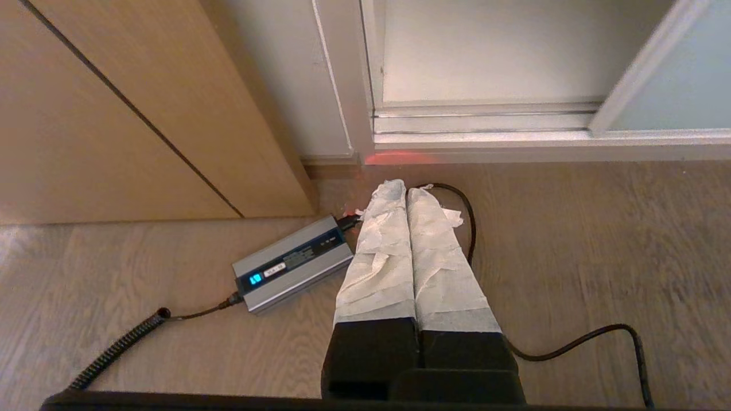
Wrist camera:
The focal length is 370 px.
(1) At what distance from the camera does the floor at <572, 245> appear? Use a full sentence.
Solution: The distance from the camera to the floor at <572, 245> is 73.2 centimetres.
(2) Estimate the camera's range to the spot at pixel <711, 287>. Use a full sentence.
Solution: The depth of the spot at pixel <711, 287> is 67.5 centimetres.
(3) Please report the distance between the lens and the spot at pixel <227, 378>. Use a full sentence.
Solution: In this image, the depth of the spot at pixel <227, 378> is roughly 69.3 centimetres.
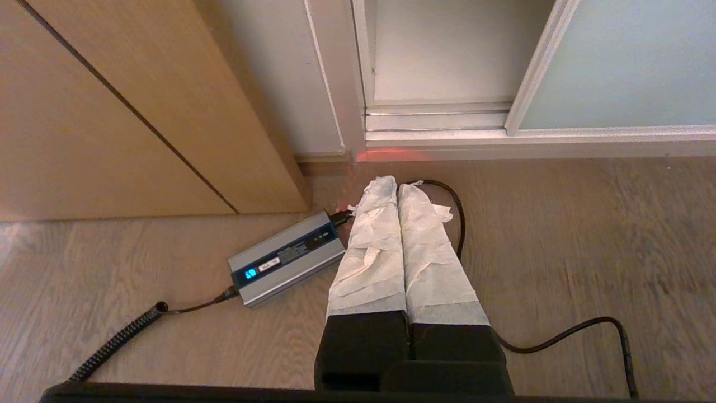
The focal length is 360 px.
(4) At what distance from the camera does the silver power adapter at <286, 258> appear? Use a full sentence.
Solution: The distance from the camera to the silver power adapter at <286, 258> is 72.2 centimetres.
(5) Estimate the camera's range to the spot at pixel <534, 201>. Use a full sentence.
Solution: The depth of the spot at pixel <534, 201> is 77.4 centimetres.
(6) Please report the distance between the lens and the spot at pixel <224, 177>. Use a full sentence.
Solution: In this image, the depth of the spot at pixel <224, 177> is roughly 65.6 centimetres.
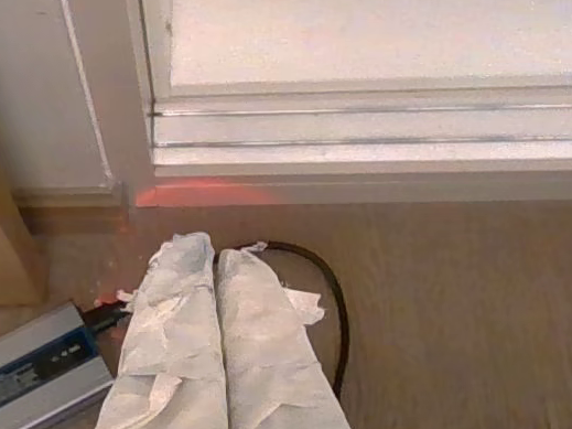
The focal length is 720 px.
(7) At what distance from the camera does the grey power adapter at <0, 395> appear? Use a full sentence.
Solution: The distance from the camera to the grey power adapter at <0, 395> is 66.3 centimetres.
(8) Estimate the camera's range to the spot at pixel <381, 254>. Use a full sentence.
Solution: The depth of the spot at pixel <381, 254> is 84.1 centimetres.
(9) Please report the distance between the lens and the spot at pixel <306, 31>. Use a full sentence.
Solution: In this image, the depth of the spot at pixel <306, 31> is roughly 88.9 centimetres.
